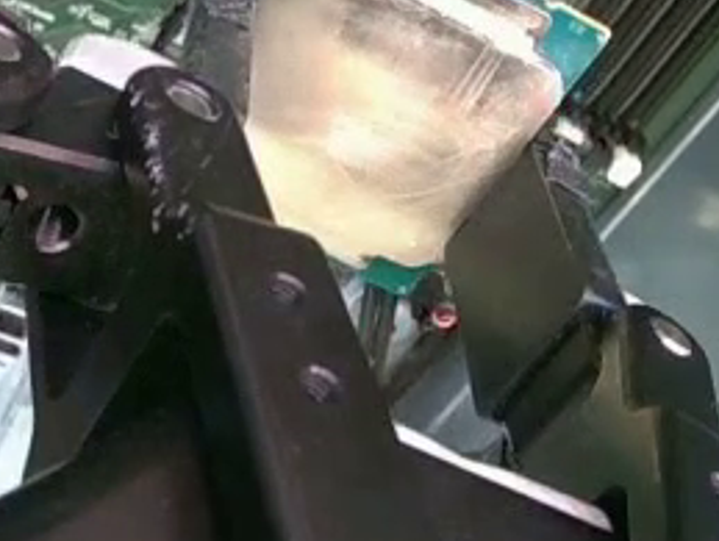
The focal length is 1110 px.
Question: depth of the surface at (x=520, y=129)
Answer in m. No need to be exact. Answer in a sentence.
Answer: The surface at (x=520, y=129) lies at roughly 0.15 meters from the camera.

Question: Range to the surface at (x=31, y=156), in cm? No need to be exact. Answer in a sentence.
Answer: Relative to the camera, the surface at (x=31, y=156) sits at a depth of 10 centimeters.

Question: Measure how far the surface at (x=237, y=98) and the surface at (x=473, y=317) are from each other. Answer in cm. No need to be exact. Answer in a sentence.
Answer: Measured point to point, the surface at (x=237, y=98) and the surface at (x=473, y=317) are 4 centimeters apart.

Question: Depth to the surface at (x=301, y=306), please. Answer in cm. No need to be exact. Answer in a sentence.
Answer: The z-distance from the camera to the surface at (x=301, y=306) is 9 centimeters.

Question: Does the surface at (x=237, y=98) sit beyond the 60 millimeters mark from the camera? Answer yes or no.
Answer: Yes

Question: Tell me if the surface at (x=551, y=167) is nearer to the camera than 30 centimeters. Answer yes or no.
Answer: Yes

